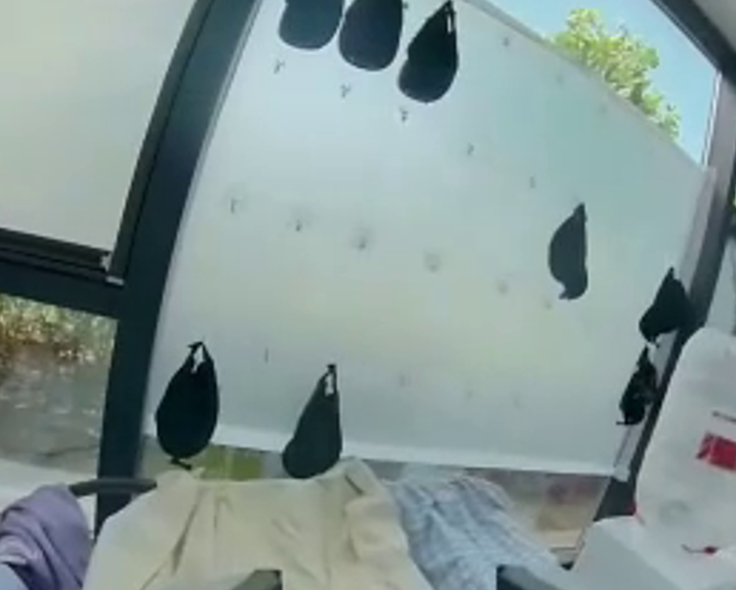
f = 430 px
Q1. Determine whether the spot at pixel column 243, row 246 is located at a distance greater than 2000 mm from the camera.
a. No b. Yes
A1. a. No

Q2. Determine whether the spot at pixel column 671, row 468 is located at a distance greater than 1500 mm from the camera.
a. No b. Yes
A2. a. No

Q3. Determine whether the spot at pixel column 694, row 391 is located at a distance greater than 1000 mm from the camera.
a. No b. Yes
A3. a. No

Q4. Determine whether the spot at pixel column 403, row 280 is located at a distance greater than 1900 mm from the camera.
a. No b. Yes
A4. a. No

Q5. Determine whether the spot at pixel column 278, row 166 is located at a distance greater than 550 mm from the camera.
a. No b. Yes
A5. b. Yes

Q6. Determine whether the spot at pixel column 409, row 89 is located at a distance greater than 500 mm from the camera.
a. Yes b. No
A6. a. Yes

